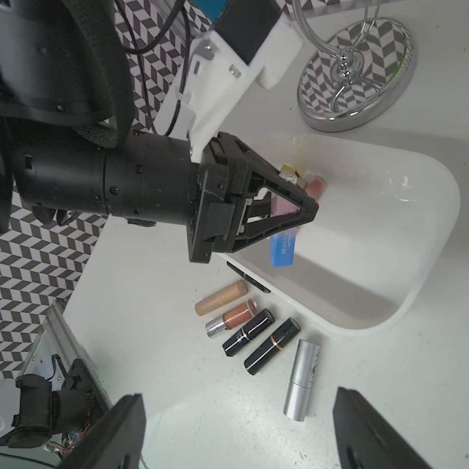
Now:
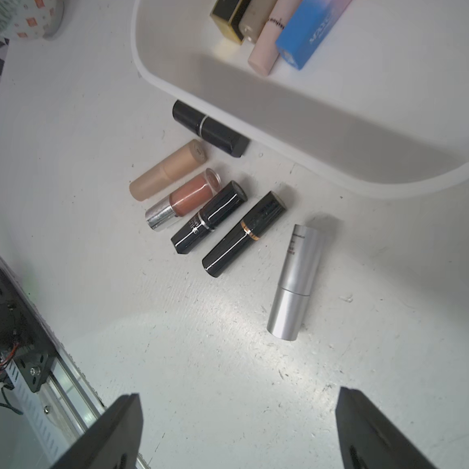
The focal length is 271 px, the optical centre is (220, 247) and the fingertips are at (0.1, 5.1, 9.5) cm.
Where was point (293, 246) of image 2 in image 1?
[298, 353]
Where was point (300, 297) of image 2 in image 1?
[304, 389]
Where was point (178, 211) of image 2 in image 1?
[228, 326]
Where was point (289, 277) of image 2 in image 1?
[296, 374]
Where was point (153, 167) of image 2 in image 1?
[212, 294]
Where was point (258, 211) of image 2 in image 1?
[282, 331]
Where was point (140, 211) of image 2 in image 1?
[200, 323]
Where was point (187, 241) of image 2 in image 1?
[233, 348]
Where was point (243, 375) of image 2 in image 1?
[272, 456]
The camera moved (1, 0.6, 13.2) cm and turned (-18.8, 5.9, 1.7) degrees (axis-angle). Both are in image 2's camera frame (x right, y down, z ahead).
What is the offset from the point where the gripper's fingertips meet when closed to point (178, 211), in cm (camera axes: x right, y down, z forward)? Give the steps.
Same point in image 1: (228, 326)
Lens distortion: small, but non-square pixels can throw off triangulation
Estimated depth ~ 24.4 cm
Right of the camera ~ -3.7 cm
Down from the camera ~ -3.0 cm
Offset = (right, down, depth) - fingertips = (-3.7, -3.0, 24.4) - (0.1, 5.1, 9.5) = (-3.8, -8.1, 14.9) cm
If I closed now, would that point be between the fingertips? no
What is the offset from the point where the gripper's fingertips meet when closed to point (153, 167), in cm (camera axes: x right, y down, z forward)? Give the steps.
Same point in image 1: (212, 294)
Lens distortion: small, but non-square pixels can throw off triangulation
Estimated depth ~ 25.9 cm
Right of the camera ~ -6.4 cm
Down from the camera ~ -7.2 cm
Offset = (right, down, depth) - fingertips = (-6.4, -7.2, 25.9) - (0.1, 5.1, 9.5) = (-6.5, -12.3, 16.4) cm
If I closed now, would that point be between the fingertips? no
